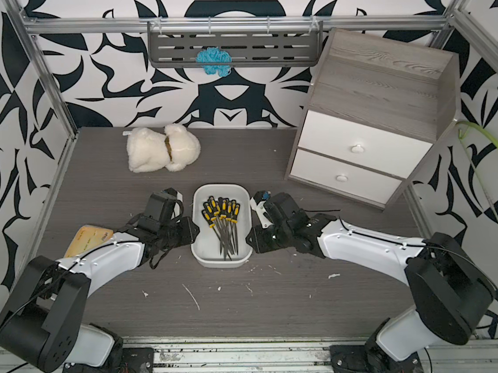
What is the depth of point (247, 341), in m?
0.81
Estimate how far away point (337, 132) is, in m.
0.82
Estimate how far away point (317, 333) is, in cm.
80.2
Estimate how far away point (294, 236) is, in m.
0.68
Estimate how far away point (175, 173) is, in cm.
109.1
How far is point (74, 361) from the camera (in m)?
0.54
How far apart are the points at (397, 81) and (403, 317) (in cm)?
61.6
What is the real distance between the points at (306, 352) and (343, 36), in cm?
82.4
